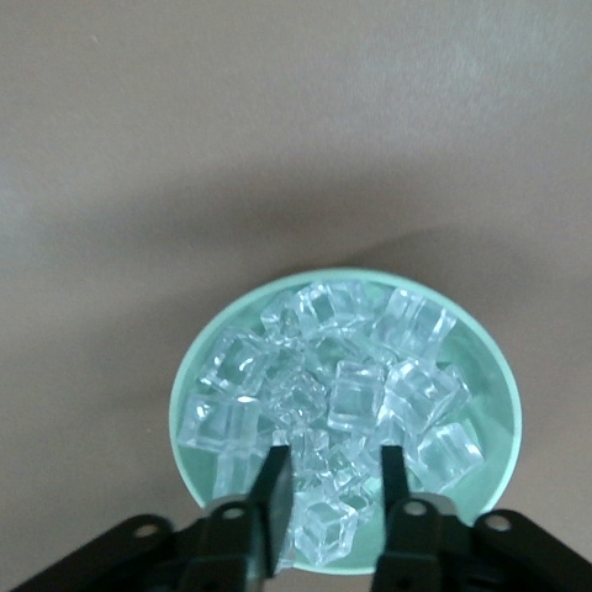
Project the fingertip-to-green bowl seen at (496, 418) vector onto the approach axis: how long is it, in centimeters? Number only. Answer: 2.3
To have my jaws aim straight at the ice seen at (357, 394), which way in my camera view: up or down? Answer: up
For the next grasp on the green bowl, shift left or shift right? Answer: right
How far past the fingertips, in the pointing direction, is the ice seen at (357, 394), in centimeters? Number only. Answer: 3.4
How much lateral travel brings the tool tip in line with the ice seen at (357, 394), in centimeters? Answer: right: 0.7
